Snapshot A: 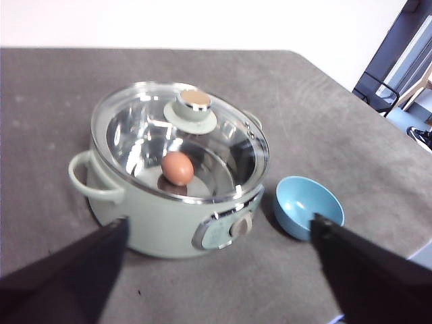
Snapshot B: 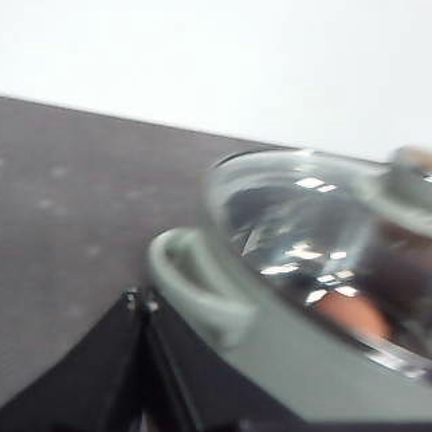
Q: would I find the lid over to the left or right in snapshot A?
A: Left.
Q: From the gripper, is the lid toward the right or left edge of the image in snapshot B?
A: Right.
